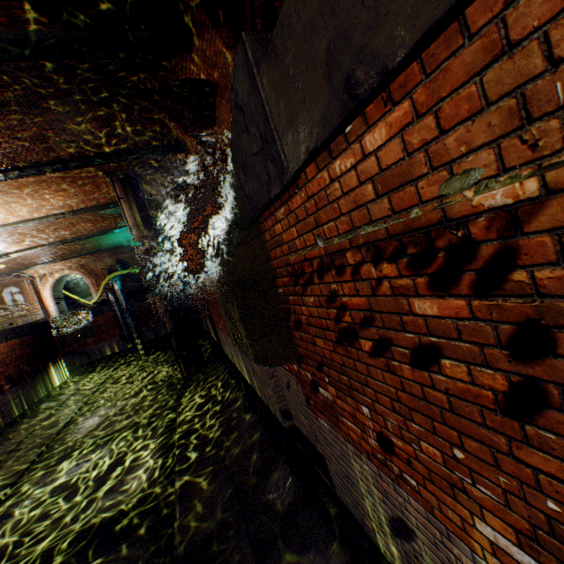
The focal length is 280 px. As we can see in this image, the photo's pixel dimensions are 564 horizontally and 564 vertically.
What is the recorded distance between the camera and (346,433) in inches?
105

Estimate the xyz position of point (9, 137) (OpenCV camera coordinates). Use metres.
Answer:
(-7.95, -4.20, 8.22)

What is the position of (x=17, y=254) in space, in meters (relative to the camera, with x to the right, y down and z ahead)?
(-16.21, -1.70, 17.27)

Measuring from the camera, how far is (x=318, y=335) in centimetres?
252

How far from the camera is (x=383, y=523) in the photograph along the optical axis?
256 centimetres

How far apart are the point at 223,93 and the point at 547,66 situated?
1012cm

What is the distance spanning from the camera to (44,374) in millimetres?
17078

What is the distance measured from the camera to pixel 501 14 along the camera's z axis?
2.43 feet

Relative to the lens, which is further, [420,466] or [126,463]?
[126,463]

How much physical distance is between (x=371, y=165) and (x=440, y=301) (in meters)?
0.69

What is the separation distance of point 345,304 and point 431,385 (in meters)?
0.71

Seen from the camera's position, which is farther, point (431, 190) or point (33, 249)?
point (33, 249)

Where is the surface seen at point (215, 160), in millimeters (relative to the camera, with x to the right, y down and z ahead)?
(-2658, -4841, 11266)

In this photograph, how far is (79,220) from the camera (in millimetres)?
16531

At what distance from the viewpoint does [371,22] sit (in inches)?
39.7

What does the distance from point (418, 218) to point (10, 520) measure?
11.5 meters

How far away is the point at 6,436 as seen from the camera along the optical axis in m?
11.9

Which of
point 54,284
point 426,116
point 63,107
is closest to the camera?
point 426,116

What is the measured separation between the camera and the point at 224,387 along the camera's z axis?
9664mm

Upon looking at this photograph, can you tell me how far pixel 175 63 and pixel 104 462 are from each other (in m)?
11.7

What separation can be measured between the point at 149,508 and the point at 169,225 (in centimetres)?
2144

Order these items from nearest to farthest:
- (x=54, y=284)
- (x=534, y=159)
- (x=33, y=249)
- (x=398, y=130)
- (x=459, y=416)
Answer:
(x=534, y=159), (x=398, y=130), (x=459, y=416), (x=33, y=249), (x=54, y=284)

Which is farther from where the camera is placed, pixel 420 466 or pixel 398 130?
pixel 420 466
